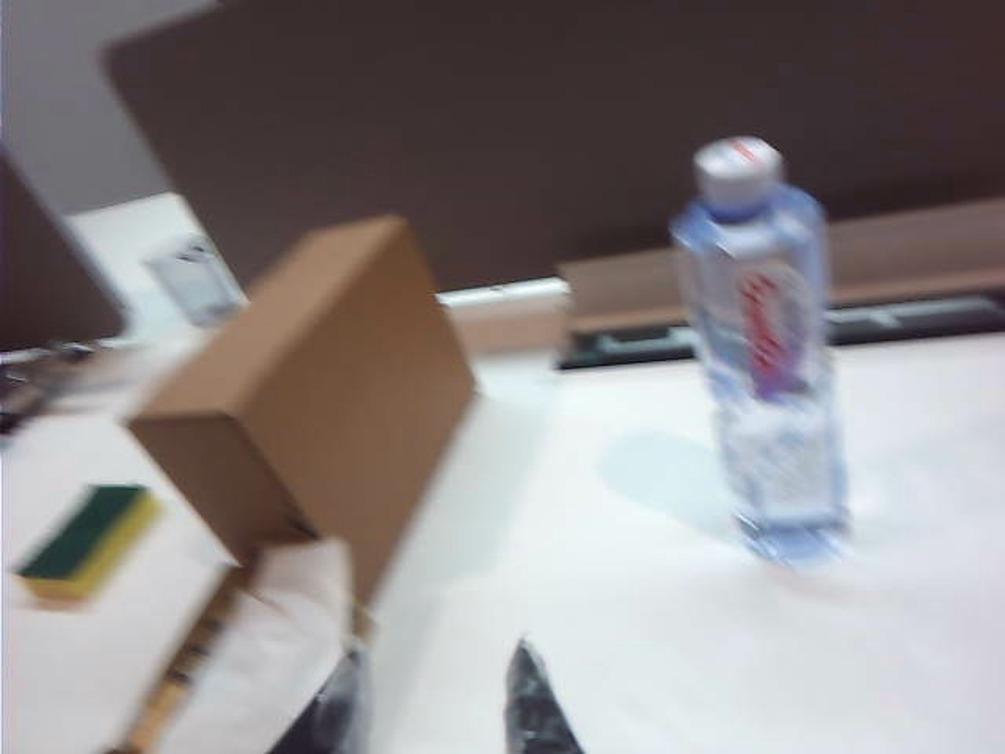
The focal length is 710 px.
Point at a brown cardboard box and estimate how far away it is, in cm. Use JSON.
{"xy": [311, 420], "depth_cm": 44.0}
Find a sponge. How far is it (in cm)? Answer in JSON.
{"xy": [74, 561], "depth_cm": 58.4}
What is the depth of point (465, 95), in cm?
62.7
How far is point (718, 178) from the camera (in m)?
0.31
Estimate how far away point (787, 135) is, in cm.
58.1
